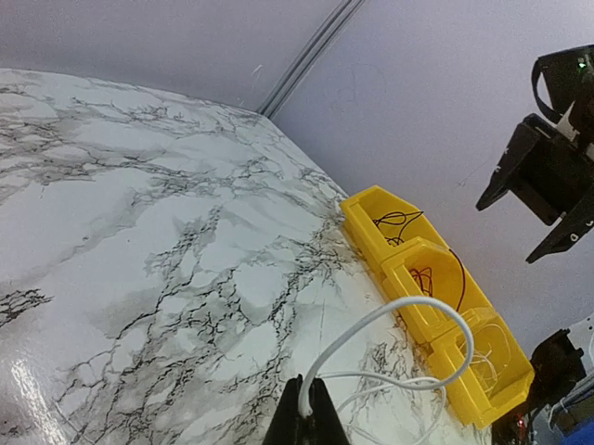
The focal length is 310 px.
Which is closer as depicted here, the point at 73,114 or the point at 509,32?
the point at 73,114

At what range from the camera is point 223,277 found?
0.798 feet

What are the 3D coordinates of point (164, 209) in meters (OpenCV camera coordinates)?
(-0.121, -0.017, 0.255)

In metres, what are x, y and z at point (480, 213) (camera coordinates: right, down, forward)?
(0.351, -0.030, 0.553)

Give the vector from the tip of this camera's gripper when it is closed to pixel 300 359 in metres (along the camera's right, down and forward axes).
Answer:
(-0.003, 0.048, 0.135)

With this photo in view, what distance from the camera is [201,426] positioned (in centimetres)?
14.3

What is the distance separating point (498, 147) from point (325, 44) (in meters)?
0.447

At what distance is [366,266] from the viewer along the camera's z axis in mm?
428

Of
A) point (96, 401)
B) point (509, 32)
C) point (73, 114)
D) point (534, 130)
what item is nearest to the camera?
point (96, 401)

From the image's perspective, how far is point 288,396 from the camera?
0.079 m

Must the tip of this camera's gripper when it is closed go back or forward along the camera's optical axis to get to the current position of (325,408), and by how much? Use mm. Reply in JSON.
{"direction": "back", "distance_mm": 21}

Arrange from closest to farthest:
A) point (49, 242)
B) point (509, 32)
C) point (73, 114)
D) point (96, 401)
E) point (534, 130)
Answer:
1. point (96, 401)
2. point (49, 242)
3. point (534, 130)
4. point (73, 114)
5. point (509, 32)

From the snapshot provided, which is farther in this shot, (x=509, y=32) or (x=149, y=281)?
(x=509, y=32)

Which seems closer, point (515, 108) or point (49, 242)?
point (49, 242)

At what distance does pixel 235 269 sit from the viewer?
26.0cm

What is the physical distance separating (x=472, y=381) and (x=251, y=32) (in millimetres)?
651

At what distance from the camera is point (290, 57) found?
25.15 inches

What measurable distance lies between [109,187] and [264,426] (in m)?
0.217

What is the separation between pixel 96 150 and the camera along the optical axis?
24.5 centimetres

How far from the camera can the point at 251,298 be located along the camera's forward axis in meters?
0.246

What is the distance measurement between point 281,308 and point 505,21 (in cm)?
69.2

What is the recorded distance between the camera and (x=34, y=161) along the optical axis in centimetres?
18.4

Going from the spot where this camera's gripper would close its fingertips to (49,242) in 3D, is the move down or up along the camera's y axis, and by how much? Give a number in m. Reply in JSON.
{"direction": "up", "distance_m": 0.044}

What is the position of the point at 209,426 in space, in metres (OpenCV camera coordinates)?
(-0.052, 0.110, 0.145)

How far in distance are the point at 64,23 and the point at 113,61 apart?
0.105 m

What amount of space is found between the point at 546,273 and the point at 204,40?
0.778 metres

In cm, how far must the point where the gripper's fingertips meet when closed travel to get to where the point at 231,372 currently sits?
10.9
